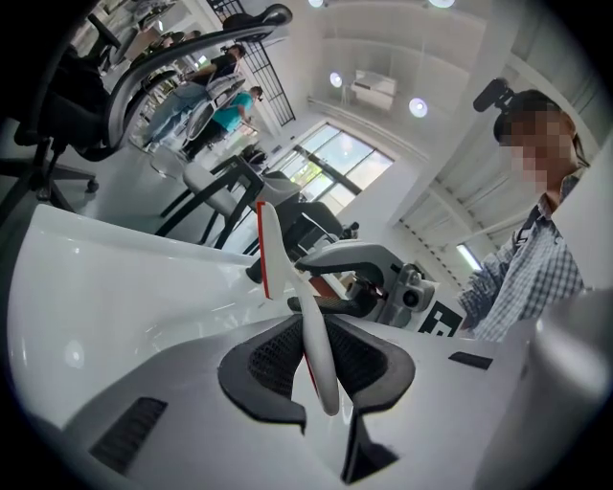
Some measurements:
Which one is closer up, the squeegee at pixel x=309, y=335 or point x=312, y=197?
the squeegee at pixel x=309, y=335
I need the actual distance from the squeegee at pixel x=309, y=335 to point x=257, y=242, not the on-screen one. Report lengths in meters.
1.250m
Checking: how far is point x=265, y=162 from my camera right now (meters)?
4.728m
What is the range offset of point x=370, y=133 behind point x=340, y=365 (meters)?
3.968m
